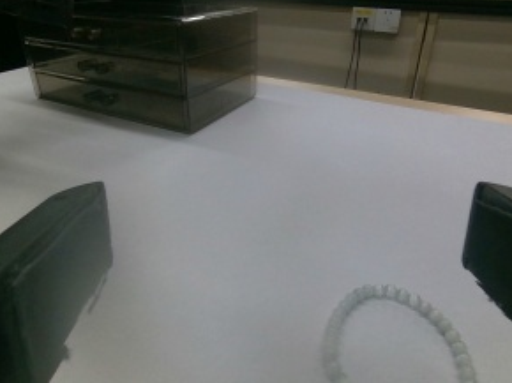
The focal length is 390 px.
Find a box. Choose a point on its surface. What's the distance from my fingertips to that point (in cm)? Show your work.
Where the fingertips would meet: pixel (282, 193), depth ≈ 11.2 cm
Box: pixel (149, 62), depth ≈ 35.1 cm
Forward = object depth - fingertip depth = 35.1 - 11.2 = 23.9 cm
Right of the fingertips ≈ -10.3 cm
Down from the fingertips ≈ -10.5 cm
Distance = sqrt(forward^2 + right^2 + down^2) = sqrt(23.9^2 + (-10.3)^2 + (-10.5)^2) = 28.1 cm
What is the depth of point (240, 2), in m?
1.616
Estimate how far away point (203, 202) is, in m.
0.263
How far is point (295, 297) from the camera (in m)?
0.189
